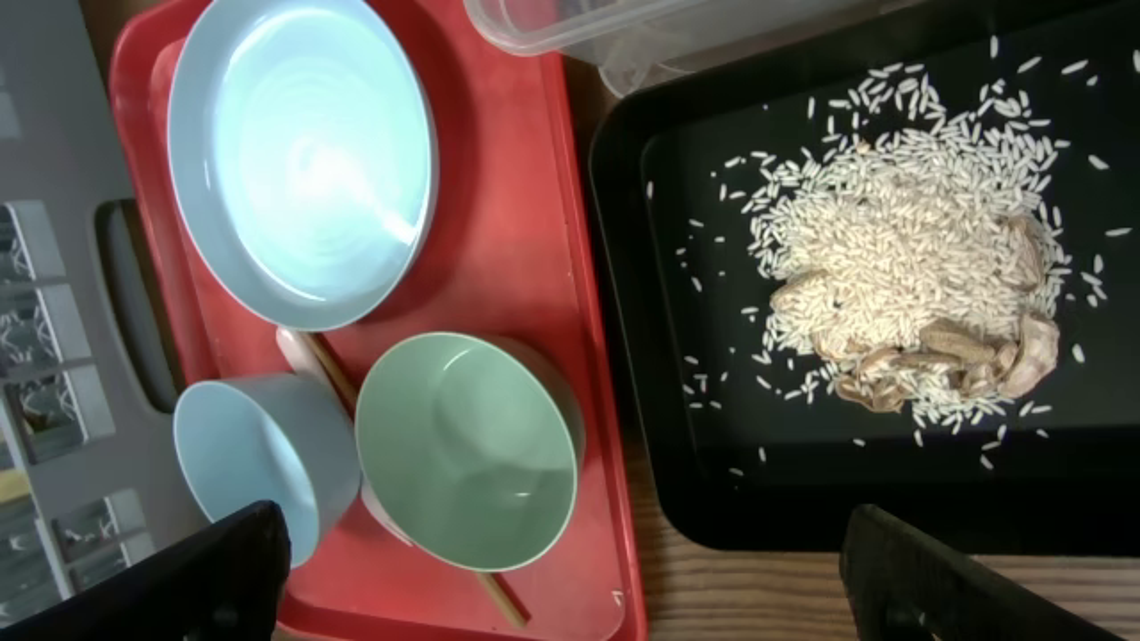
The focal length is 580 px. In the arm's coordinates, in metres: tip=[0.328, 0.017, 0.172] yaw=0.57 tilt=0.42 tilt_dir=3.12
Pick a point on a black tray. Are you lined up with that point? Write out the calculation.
Black tray: at (1046, 506)
Going straight down, the gripper lands at: (706, 323)
Error right in the picture ~ 0.131 m
Error up in the picture ~ -0.058 m
Picture right, in the arm's axes = (cos(yaw), sin(yaw)) = (cos(0.57), sin(0.57)) = (0.842, 0.540)
Picture up, in the arm's axes = (-sin(yaw), cos(yaw)) = (-0.540, 0.842)
Move = error right * picture right + error up * picture up = 0.131 * (0.842, 0.540) + (-0.058) * (-0.540, 0.842) = (0.142, 0.022) m
Goal = tip + move = (0.328, 0.017) + (0.142, 0.022) = (0.470, 0.039) m
Length of the move = sqrt(0.142**2 + 0.022**2) = 0.144 m
Lined up (within 0.02 m)? 0.144 >= 0.02, so no
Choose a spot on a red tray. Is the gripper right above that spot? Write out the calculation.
Red tray: at (501, 278)
Going straight down, the gripper lands at: (706, 323)
Error right in the picture ~ -0.105 m
Error up in the picture ~ 0.015 m
Picture right, in the arm's axes = (cos(yaw), sin(yaw)) = (cos(0.57), sin(0.57)) = (0.842, 0.540)
Picture up, in the arm's axes = (-sin(yaw), cos(yaw)) = (-0.540, 0.842)
Move = error right * picture right + error up * picture up = -0.105 * (0.842, 0.540) + 0.015 * (-0.540, 0.842) = (-0.097, -0.044) m
Goal = tip + move = (0.328, 0.017) + (-0.097, -0.044) = (0.231, -0.027) m
Length of the move = sqrt((-0.097)**2 + (-0.044)**2) = 0.107 m
Lined up (within 0.02 m)? 0.107 >= 0.02, so no
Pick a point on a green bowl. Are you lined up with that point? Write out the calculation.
Green bowl: at (469, 415)
Going straight down, the gripper lands at: (706, 323)
Error right in the picture ~ -0.125 m
Error up in the picture ~ -0.061 m
Picture right, in the arm's axes = (cos(yaw), sin(yaw)) = (cos(0.57), sin(0.57)) = (0.842, 0.540)
Picture up, in the arm's axes = (-sin(yaw), cos(yaw)) = (-0.540, 0.842)
Move = error right * picture right + error up * picture up = -0.125 * (0.842, 0.540) + (-0.061) * (-0.540, 0.842) = (-0.072, -0.119) m
Goal = tip + move = (0.328, 0.017) + (-0.072, -0.119) = (0.256, -0.102) m
Length of the move = sqrt((-0.072)**2 + (-0.119)**2) = 0.139 m
Lined up (within 0.02 m)? 0.139 >= 0.02, so no
